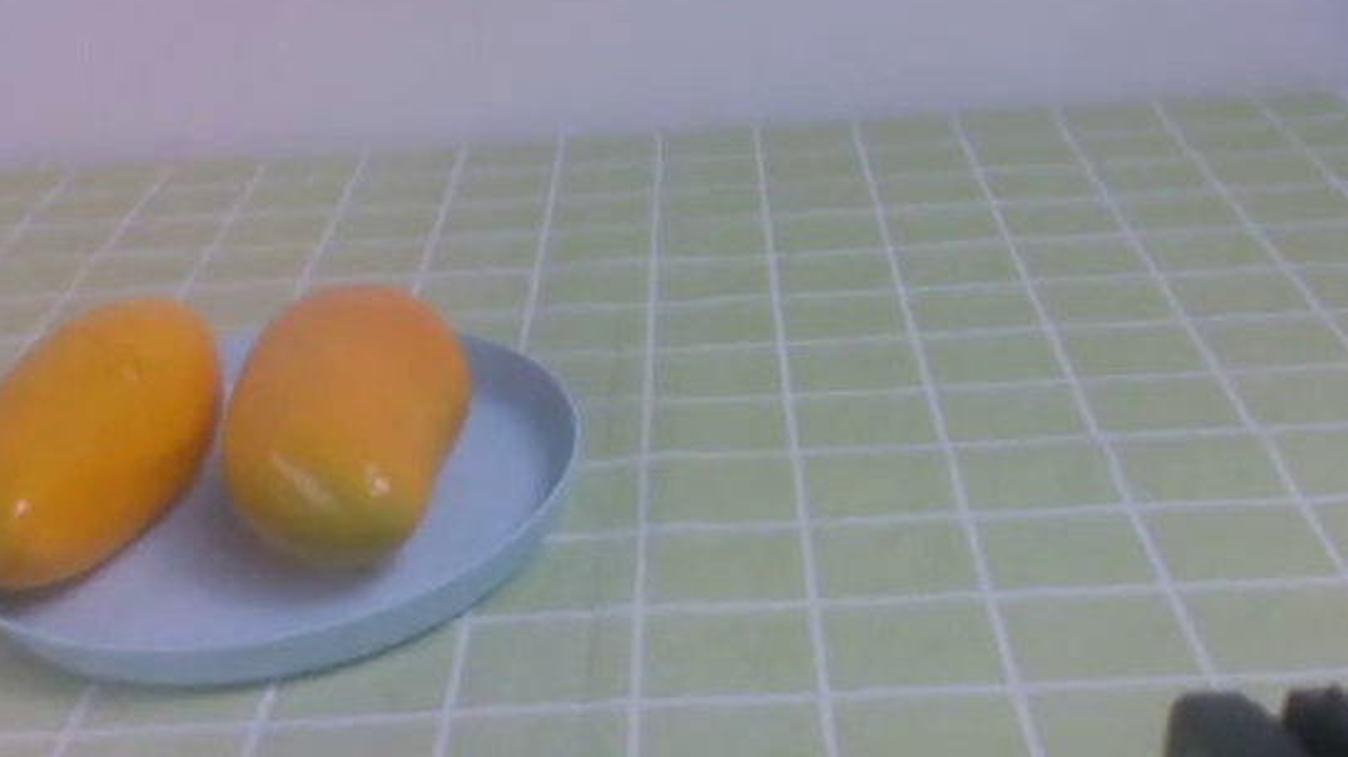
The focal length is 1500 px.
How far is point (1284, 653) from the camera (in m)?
0.388
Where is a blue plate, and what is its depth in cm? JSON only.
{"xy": [199, 604], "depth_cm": 43.3}
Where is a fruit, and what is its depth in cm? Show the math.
Pixel: (90, 435)
Endpoints: (4, 372), (153, 522)
Size in pixels = sqrt((153 - 4)^2 + (522 - 372)^2) = 211 px
Physical size ≈ 6.1 cm
Distance from the camera = focal length * physical size / size in pixels = 1500 * 6.1 / 211 = 43.4 cm
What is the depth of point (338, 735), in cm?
38.3
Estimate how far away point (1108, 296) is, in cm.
57.1
